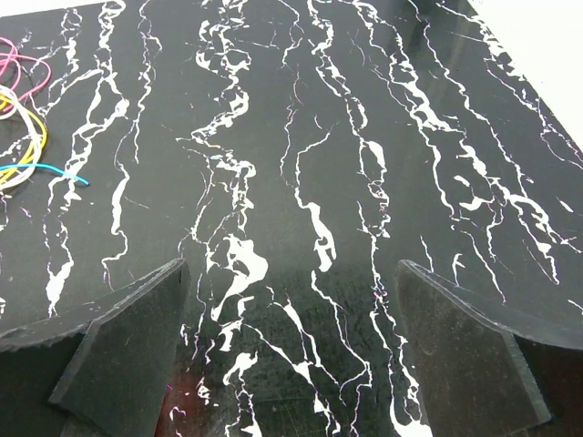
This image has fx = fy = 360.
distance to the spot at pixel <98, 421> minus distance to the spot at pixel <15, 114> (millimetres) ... -237
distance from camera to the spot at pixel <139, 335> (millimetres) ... 101
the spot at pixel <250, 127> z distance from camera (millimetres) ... 293
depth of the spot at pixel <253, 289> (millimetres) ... 225
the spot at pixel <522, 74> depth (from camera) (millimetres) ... 310
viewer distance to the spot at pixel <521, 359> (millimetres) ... 66
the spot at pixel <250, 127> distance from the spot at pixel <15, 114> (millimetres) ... 218
